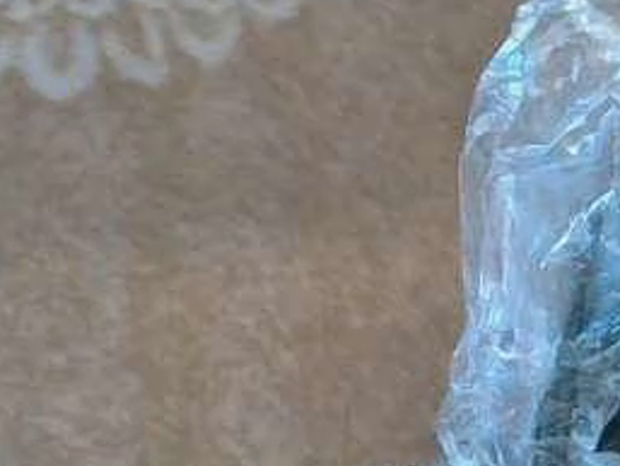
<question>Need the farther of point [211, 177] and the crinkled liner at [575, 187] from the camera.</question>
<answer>point [211, 177]</answer>
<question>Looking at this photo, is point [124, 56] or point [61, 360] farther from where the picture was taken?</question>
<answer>point [124, 56]</answer>
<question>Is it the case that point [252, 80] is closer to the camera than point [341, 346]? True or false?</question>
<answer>false</answer>
